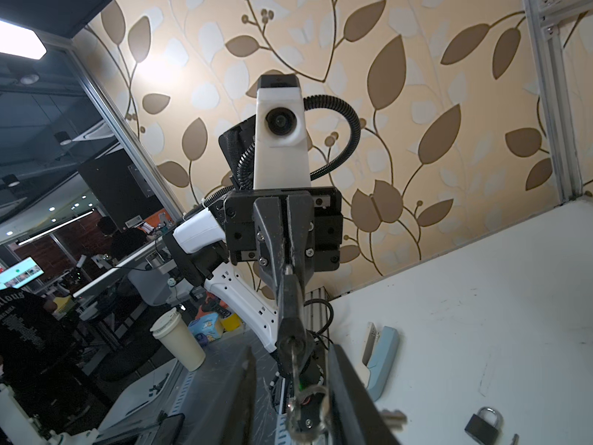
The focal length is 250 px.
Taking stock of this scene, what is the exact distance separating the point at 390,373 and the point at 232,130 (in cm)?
52.2

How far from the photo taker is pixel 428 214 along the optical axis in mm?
752

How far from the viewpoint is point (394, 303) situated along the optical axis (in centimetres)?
65.9

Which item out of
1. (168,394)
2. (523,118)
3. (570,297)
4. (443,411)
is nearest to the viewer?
(443,411)

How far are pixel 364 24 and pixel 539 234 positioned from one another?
0.637m

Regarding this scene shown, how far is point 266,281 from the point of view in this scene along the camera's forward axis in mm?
195

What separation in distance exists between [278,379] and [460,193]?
675 mm

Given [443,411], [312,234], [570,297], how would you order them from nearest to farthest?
[312,234]
[443,411]
[570,297]

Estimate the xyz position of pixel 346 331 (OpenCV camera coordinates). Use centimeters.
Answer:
(12.9, 26.5, 65.8)

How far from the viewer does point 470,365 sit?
1.497 feet

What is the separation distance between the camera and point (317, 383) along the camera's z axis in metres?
0.074

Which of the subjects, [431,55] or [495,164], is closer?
[431,55]

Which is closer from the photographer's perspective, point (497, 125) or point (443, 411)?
point (443, 411)

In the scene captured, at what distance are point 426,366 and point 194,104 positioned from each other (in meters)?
0.799

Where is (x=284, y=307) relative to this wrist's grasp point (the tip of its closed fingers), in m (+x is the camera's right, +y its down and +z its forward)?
(-0.003, -0.011, 0.023)

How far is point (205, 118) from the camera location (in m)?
0.687

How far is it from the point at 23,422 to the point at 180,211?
2.126 feet

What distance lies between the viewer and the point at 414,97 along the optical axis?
0.643m

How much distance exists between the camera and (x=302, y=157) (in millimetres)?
203

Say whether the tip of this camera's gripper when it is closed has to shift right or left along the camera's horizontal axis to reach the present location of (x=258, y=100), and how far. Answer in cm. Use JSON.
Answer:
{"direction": "left", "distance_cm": 2.3}

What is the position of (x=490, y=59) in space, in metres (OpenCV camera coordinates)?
(0.471, -0.373, 0.605)

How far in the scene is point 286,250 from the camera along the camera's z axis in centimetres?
16.7

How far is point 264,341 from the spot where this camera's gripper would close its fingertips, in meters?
0.455

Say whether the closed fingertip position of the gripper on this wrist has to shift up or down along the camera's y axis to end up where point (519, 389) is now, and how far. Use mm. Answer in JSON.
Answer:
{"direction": "down", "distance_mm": 195}

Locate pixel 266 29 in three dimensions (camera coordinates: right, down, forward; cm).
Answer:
(-7.5, -44.7, 60.4)

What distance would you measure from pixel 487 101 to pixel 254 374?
818 millimetres

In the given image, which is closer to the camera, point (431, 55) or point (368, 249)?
point (431, 55)
